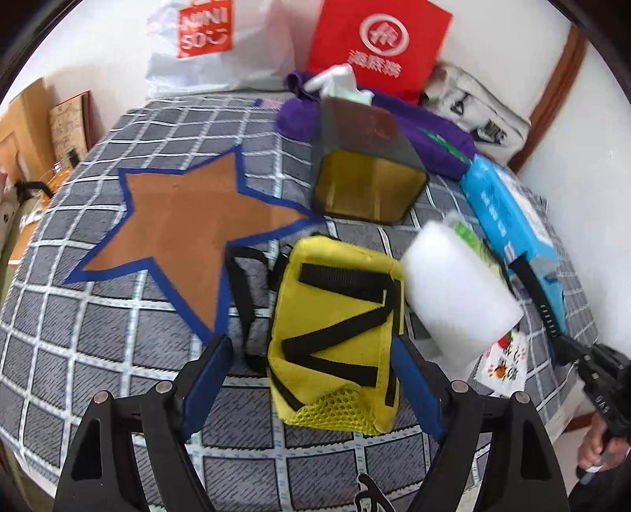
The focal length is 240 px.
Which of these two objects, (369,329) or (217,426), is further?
(369,329)

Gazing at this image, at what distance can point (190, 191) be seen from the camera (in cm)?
16.6

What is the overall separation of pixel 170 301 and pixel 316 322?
0.084 metres

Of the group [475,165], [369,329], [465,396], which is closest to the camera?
[465,396]

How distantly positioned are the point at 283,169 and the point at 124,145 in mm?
196

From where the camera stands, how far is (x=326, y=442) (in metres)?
0.104

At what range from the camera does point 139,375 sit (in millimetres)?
97

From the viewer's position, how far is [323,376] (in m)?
0.100

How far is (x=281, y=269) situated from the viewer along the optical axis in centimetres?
13.5

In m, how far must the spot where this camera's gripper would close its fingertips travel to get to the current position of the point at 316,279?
0.032

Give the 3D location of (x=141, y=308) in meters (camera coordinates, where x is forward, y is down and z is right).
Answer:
(0.116, 0.021, -0.099)

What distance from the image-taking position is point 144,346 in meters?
0.106

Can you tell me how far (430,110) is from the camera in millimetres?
388

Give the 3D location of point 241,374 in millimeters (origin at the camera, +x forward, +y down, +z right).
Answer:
(114, 52, -36)

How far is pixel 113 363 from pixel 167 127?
0.261 meters

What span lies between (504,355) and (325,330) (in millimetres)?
160

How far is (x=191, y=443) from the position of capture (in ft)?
0.288

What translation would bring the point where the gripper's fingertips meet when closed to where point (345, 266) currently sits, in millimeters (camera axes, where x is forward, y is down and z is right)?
(2, -39, 19)

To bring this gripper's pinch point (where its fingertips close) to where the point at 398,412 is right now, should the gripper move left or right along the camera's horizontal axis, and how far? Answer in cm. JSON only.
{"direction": "right", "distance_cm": 5.0}

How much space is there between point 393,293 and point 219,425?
0.392 feet

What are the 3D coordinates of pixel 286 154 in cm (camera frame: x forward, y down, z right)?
(21.2, -11.4, -2.4)

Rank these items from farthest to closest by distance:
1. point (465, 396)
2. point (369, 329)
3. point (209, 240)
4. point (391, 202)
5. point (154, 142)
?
point (154, 142), point (391, 202), point (209, 240), point (369, 329), point (465, 396)

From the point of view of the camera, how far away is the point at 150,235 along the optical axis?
5.50 inches

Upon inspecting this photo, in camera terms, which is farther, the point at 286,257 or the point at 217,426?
the point at 286,257

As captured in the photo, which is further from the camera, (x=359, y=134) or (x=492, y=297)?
(x=359, y=134)

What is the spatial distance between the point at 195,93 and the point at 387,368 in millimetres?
428

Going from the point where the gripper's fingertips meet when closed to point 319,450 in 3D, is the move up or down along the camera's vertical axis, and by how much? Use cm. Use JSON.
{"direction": "down", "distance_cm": 5.6}
